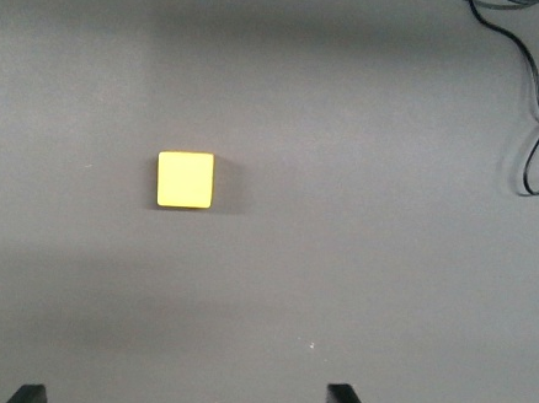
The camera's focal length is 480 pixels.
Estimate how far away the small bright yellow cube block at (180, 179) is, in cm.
44.5
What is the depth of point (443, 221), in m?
0.497
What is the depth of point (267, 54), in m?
0.473
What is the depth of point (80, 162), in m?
0.497
